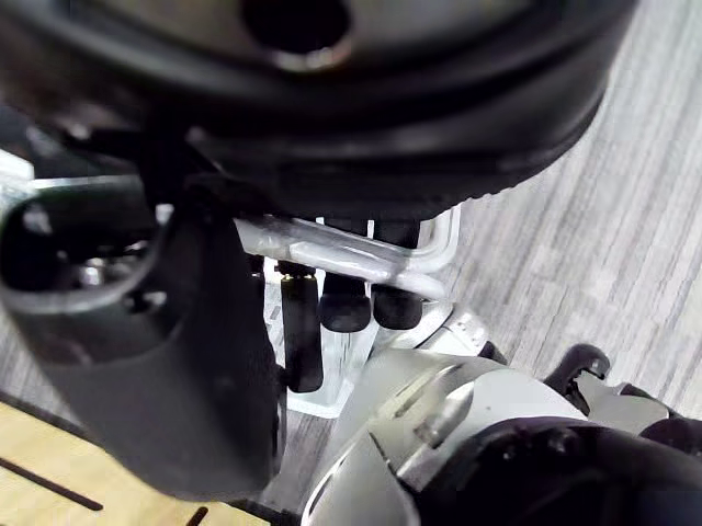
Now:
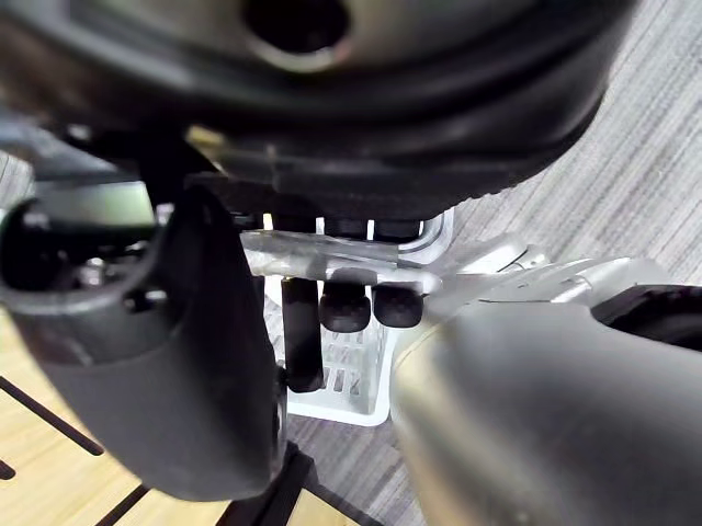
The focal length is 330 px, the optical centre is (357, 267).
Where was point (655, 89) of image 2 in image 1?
hidden
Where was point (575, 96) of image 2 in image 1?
on the gripper
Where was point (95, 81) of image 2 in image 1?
on the gripper
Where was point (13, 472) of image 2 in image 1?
out of view
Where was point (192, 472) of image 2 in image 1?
on the gripper
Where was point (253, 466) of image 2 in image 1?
on the gripper
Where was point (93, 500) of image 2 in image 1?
out of view
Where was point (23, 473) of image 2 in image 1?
out of view
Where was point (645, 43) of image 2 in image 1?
hidden
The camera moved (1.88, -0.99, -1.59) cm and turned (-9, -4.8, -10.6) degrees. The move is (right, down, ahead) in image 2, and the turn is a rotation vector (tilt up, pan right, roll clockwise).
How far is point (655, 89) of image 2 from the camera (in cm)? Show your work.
In image 1: hidden, so can't triangulate
Estimated depth: about 53.6 cm
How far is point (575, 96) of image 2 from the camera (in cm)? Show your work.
In image 1: it moves with the camera, so can't triangulate
Estimated depth: about 5.0 cm
